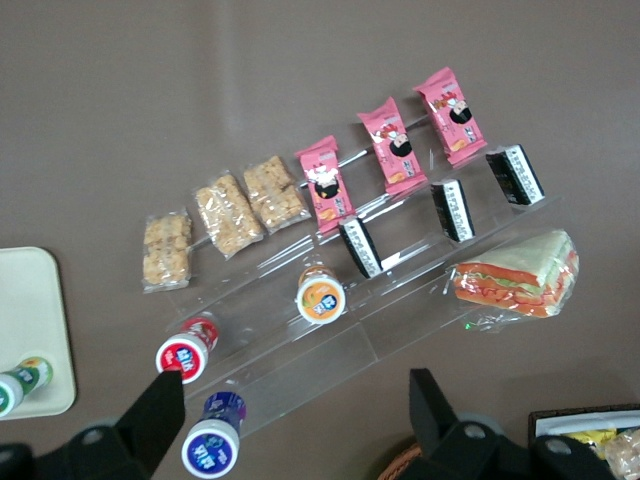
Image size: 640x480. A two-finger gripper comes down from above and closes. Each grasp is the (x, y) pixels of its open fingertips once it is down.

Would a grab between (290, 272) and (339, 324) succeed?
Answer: Yes

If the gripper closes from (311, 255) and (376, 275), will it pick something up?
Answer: No

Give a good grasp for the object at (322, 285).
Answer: [[289, 298], [351, 289]]

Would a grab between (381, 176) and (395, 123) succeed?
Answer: No

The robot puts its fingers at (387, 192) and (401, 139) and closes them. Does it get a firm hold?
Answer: No

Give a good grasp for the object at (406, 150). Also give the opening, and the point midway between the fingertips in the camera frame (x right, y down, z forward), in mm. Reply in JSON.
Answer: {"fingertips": [[363, 164], [417, 142]], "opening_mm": 84, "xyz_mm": [94, -125, 553]}

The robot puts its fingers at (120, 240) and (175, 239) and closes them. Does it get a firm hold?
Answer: No

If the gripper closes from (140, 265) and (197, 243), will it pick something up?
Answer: Yes

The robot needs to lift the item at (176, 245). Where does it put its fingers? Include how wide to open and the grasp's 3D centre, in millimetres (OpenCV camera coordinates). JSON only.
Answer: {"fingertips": [[140, 253], [197, 248]], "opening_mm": 83, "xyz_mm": [-229, 15, 566]}

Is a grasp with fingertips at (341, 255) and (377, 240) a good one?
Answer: Yes

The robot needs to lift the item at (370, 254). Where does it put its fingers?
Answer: [[340, 254], [376, 236]]

